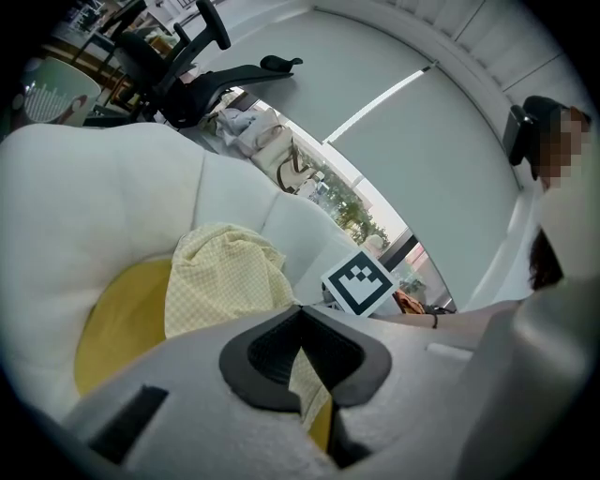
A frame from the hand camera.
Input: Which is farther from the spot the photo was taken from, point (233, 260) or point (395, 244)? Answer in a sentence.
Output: I think point (395, 244).
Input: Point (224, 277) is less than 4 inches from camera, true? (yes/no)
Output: No
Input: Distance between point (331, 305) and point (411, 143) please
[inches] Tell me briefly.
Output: ~44.5 inches
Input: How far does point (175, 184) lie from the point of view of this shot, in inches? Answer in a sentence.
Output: It's 7.2 inches away.
